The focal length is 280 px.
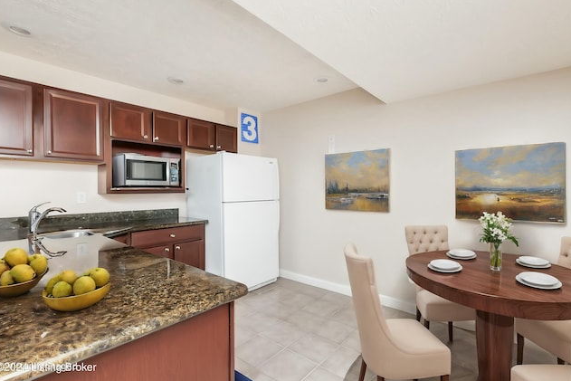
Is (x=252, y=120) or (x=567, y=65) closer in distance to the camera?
(x=567, y=65)

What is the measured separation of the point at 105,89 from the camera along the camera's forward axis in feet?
10.0

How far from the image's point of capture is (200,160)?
3.52 metres

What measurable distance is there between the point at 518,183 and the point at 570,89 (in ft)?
2.65

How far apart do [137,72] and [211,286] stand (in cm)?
270

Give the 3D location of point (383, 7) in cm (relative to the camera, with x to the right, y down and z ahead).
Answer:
(52, -98, 149)

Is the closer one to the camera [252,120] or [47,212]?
[47,212]

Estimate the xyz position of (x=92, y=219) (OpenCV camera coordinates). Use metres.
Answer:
(-2.08, 0.31, 2.98)

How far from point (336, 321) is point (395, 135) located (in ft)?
6.75

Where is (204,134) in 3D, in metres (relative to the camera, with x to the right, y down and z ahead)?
(-1.08, -0.74, 3.68)

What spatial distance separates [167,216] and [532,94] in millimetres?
3999

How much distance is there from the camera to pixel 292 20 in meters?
1.59

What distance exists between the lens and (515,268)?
1.86m

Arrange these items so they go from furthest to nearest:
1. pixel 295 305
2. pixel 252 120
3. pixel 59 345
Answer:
pixel 252 120, pixel 295 305, pixel 59 345

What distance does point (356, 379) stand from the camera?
75.7 inches

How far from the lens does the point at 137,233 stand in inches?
108

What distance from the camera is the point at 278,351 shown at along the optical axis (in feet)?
7.42

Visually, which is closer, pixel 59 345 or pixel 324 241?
pixel 59 345

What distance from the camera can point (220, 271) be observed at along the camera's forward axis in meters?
3.24

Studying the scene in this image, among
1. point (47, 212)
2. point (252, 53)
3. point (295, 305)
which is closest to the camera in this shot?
point (47, 212)

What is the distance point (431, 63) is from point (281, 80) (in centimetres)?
149

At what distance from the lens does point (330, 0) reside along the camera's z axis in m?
1.44

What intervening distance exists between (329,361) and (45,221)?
9.50 ft
